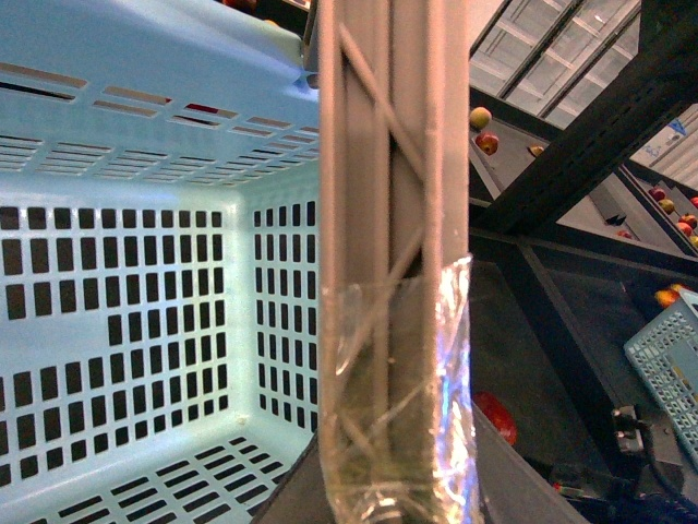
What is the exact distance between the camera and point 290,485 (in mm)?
79

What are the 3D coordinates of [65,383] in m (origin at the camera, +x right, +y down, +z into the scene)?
(-0.182, 0.075, 0.277)

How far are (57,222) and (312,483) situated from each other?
0.861 ft

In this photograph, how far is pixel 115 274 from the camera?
0.966ft

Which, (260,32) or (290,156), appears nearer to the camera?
(260,32)

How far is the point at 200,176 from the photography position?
11.32 inches

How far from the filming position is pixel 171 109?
0.164 meters

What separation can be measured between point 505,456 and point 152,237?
0.957 feet

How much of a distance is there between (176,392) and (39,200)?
161 millimetres

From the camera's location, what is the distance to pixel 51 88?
0.135 m

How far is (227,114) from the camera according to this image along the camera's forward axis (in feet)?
0.603

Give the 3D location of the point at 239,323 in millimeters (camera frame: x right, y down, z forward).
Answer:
(-89, 45, 351)

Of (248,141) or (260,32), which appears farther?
(248,141)

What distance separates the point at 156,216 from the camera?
30.4 cm

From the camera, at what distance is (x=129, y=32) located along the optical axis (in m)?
0.113

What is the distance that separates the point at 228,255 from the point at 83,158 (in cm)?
13.3

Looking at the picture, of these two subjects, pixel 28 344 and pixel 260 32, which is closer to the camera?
pixel 260 32
